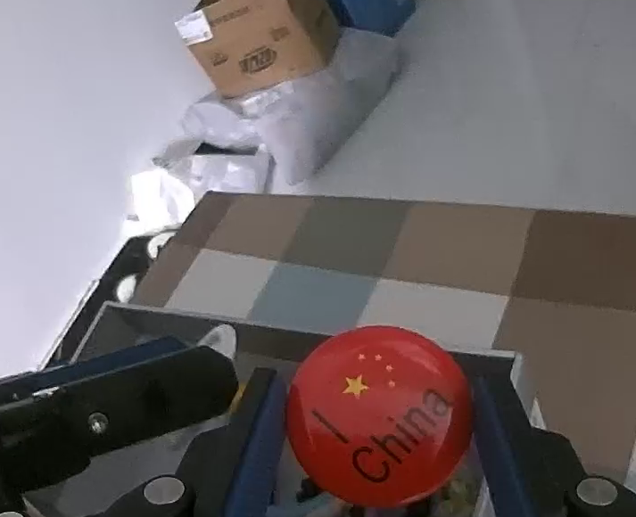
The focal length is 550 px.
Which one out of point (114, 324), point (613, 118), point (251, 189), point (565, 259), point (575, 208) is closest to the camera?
point (565, 259)

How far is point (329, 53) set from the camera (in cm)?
107.0

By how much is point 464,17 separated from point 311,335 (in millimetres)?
1257

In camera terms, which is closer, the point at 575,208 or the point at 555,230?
the point at 555,230

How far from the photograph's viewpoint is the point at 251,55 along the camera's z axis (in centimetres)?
105.7

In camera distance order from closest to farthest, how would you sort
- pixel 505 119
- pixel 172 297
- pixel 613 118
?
pixel 172 297 → pixel 613 118 → pixel 505 119

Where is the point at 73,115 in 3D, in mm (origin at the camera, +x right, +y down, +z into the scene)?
(-485, -273, 980)

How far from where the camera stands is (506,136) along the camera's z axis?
0.891 m

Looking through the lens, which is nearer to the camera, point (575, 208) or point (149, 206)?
point (575, 208)

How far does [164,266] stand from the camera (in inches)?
13.33

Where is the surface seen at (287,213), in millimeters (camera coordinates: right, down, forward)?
(-17, -26, 314)

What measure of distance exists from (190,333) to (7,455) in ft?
0.422

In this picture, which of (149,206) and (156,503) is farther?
(149,206)

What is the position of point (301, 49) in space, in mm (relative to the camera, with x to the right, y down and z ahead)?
(-40, -409, 1029)

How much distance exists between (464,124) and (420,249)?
0.780 metres

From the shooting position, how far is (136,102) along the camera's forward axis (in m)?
1.078

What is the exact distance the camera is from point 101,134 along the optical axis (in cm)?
103.5

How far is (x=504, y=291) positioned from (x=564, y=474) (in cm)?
14.6

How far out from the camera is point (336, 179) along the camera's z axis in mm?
1031

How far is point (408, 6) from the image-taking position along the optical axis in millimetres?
1297

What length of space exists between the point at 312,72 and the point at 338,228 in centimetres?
85.2

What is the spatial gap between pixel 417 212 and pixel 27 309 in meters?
0.946

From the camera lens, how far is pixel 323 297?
0.263 metres
